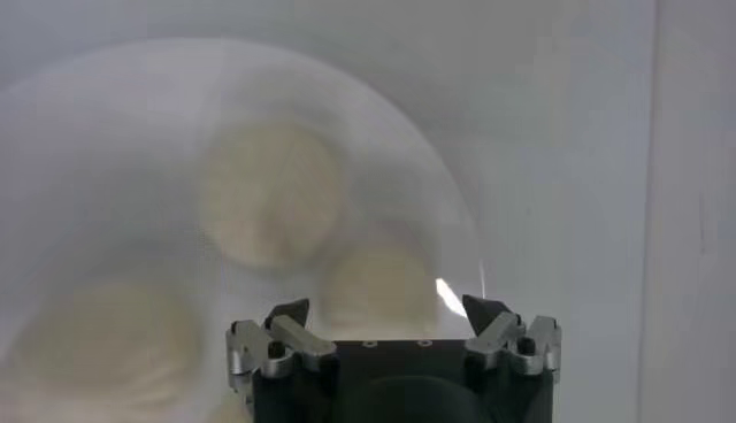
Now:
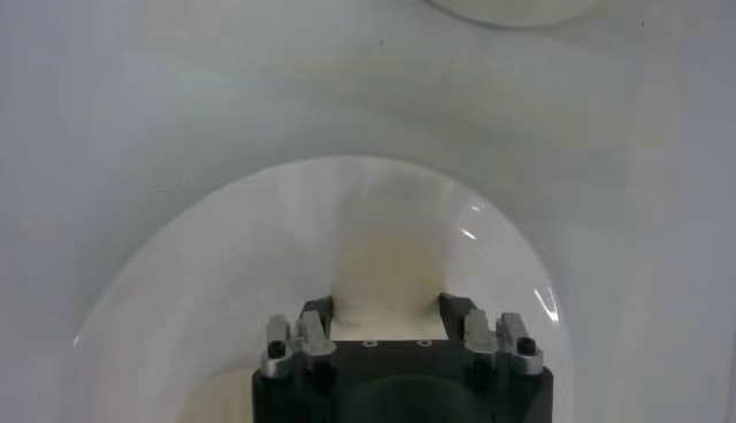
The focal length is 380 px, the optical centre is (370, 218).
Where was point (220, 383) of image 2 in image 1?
[82, 299]
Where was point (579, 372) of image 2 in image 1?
[495, 287]
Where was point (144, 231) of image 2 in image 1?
out of view
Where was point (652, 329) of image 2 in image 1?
[565, 243]
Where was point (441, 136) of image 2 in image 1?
[331, 36]
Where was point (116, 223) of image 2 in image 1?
out of view
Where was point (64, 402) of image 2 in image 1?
out of view
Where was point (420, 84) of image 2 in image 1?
out of view
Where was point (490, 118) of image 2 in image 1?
[385, 22]
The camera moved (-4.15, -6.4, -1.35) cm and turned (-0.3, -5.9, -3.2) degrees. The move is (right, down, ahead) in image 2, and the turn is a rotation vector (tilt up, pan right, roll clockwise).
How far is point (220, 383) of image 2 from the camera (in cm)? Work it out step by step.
Same point in image 1: (82, 299)
Lens distortion: small
Without the rotation = (82, 299) rotated by (0.3, 5.9, 3.2) degrees = (136, 277)
Disparity in y = 277 - 383 = -106 px
Pixels from centre = 277 - 218 = 59 px
Depth = (focal length * move down - pixels from centre * move ahead) / disparity = (380 * (-6.4) - 59 * (-1.35)) / (-106) = (-2432 - (-79.65)) / (-106) = -2352.35 / (-106) = 22.2 cm
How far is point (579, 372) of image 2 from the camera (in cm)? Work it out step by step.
Same point in image 1: (495, 287)
Lens distortion: small
Without the rotation = (495, 287) rotated by (0.3, 5.9, 3.2) degrees = (536, 296)
Disparity in y = 296 - 372 = -76 px
Pixels from centre = 296 - 218 = 78 px
Depth = (focal length * move down - pixels from centre * move ahead) / disparity = (380 * (-6.4) - 78 * (-1.35)) / (-76) = (-2432 - (-105.3)) / (-76) = -2326.7 / (-76) = 30.6 cm
